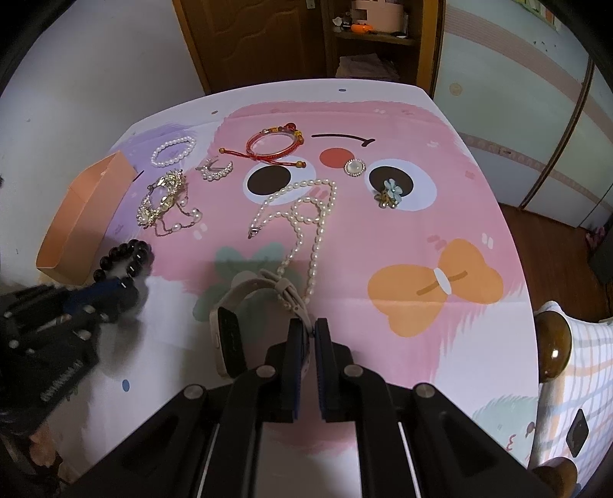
Camera-to-point at (412, 315) range?
13.8 cm
Please report the distance between the lens and the point at (177, 140).
27.0 cm
In the actual world, the point at (355, 205) is how far from the point at (177, 140)?
27.7 cm
For this image, is the point at (192, 118) less than 60 cm away from the camera?
yes
Give me the range from the camera to the point at (355, 205).
18.3 cm
The point at (505, 287) is how far from the camera?
13.6 cm
